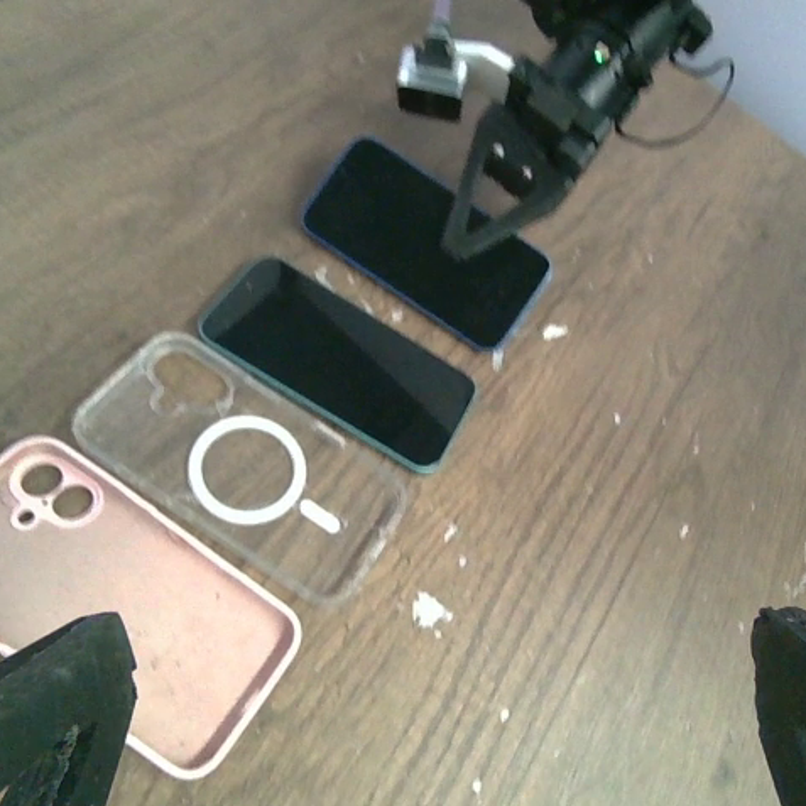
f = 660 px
### sideways and vertical correction to aim the gripper at the blue phone case @ column 379, row 142? Give it in m. Leave out the unit. Count left and down as positive.
[+0.041, -0.048]

### Suppose you drive the end effector forward by 0.18 metres. Would you still come up short of the blue phone case @ column 379, row 142? Yes or no?
yes

